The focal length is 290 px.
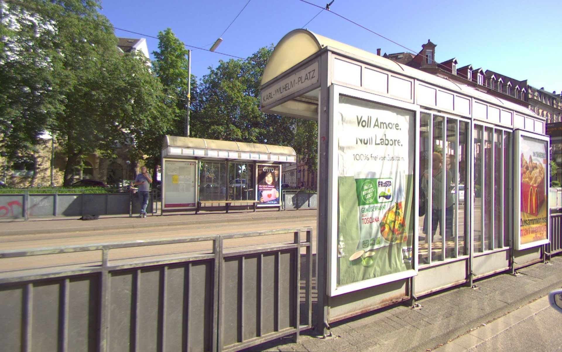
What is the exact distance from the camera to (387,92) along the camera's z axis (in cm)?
314

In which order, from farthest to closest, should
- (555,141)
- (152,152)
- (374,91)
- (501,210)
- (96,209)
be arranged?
(152,152), (96,209), (555,141), (501,210), (374,91)

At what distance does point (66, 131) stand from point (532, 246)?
69.0 feet

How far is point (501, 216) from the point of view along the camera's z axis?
4827 mm

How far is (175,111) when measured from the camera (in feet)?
73.5

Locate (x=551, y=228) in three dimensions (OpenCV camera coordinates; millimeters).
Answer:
(5437, 980, 5837)

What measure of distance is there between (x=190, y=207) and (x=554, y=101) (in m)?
79.4

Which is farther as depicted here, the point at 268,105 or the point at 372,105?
the point at 268,105

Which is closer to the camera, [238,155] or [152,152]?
[238,155]

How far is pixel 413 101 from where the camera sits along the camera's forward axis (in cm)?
334

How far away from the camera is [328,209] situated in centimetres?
263

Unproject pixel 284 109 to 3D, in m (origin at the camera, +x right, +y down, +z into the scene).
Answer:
(0.01, -0.91, 3.99)

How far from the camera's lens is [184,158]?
11.3 m

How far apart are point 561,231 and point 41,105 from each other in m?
21.4

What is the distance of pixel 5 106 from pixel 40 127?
204cm

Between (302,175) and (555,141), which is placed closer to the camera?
(555,141)

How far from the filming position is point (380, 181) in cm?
301

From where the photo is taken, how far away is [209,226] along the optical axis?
924 cm

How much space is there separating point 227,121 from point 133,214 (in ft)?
47.6

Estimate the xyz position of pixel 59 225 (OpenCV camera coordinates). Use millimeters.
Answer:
(-6212, 1259, 8001)

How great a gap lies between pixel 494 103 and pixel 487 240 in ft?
6.56

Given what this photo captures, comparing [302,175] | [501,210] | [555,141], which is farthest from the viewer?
[302,175]

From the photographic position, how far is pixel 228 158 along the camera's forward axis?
1235cm
